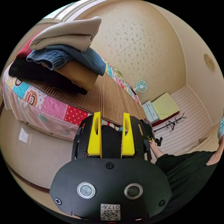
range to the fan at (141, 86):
1631 mm
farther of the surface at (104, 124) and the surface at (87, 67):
the surface at (104, 124)
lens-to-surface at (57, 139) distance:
600 mm
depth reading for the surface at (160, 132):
2208 mm
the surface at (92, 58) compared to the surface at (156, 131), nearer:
the surface at (92, 58)
